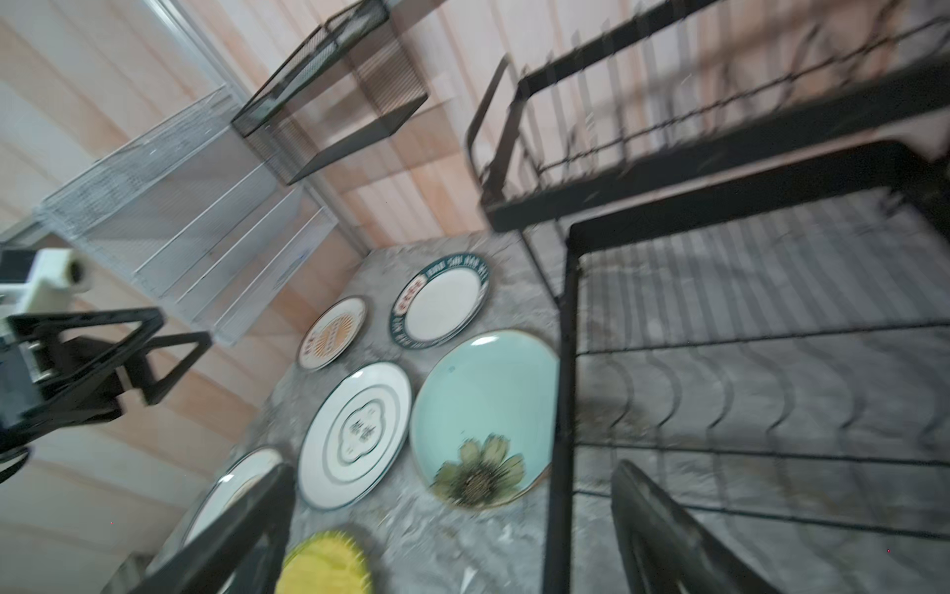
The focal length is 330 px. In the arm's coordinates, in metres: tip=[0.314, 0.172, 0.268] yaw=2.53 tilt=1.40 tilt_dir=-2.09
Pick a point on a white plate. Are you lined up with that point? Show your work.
White plate: at (354, 438)
Spot straight below the gripper: below the image
Offset right in the image ≈ -0.292 m
Offset up in the image ≈ 0.215 m
Image right, in the arm's axes = (cos(yaw), sin(yaw)) = (cos(2.53), sin(2.53)) = (-0.819, 0.574)
Image up, in the arm's axes = (-sin(yaw), cos(yaw)) = (-0.574, -0.819)
Move = offset right × image right + offset up × image up = -0.292 × (-0.819, 0.574) + 0.215 × (-0.574, -0.819) = (0.116, -0.344) m
Target = tip + move = (0.314, 0.172) + (0.116, -0.344) = (0.430, -0.172) m
Length of the move = √(0.116² + (-0.344)²) = 0.363 m
Lined up (within 0.02 m)? 0.363 ≥ 0.02, so no
